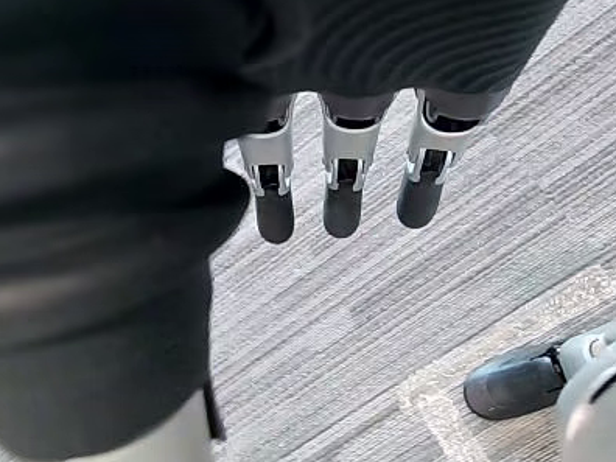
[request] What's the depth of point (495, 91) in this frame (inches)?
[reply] 3.9 in
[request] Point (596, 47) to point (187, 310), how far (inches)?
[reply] 26.3 in
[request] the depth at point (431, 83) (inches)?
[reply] 3.6 in
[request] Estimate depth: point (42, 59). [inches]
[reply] 1.5 in
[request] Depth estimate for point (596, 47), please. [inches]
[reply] 22.6 in
